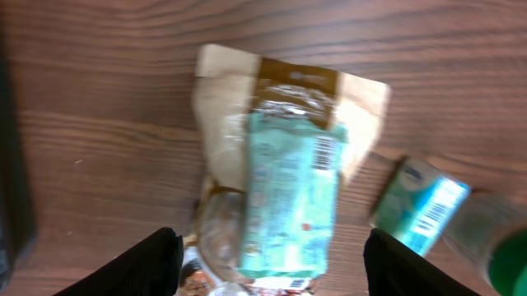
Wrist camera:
- If I'm looking into the lens and want the barcode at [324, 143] moved next to the bottle at [486, 233], do I move it to my right or left?
- Left.
- A robot computes the horizontal offset from the bottle at [486, 233] to the teal tissue packet at [295, 150] in image pixels, with x increasing rightward. Is that offset negative or positive?
- Negative.
